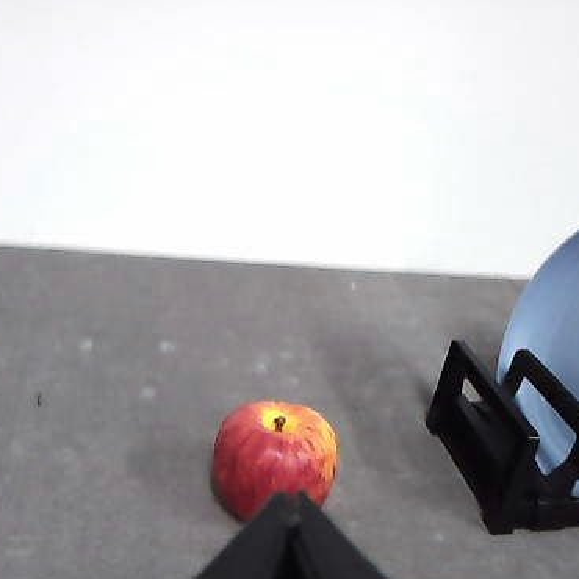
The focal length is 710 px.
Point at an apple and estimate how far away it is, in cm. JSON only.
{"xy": [277, 456], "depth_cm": 39.8}
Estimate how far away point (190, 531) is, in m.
0.418
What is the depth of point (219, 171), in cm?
72.7
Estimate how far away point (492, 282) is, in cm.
82.9
